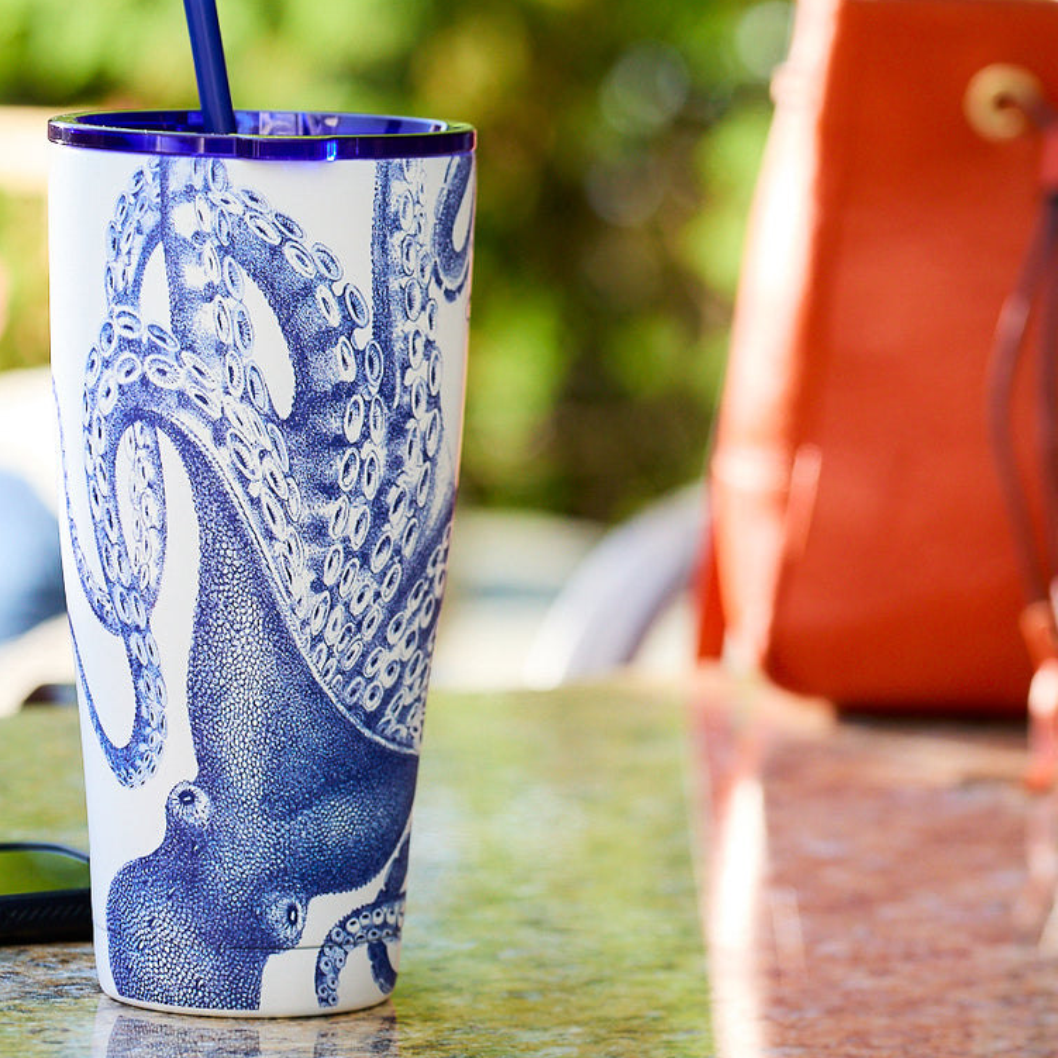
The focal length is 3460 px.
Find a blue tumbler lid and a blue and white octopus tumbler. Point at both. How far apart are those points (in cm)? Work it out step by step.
Blue tumbler lid: at (265, 137), depth ~ 78.6 cm
Blue and white octopus tumbler: at (252, 530), depth ~ 78.9 cm
Gap in the image plane ~ 9.0 cm
Depth gap = 78.9 - 78.6 = 0.3 cm
Distance = sqrt(gap in the image plane**2 + depth gap**2) = sqrt(9.0**2 + 0.3**2) = 9.0 cm
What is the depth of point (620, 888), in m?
0.97
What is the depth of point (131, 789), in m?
0.81
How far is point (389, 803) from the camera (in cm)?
81.6
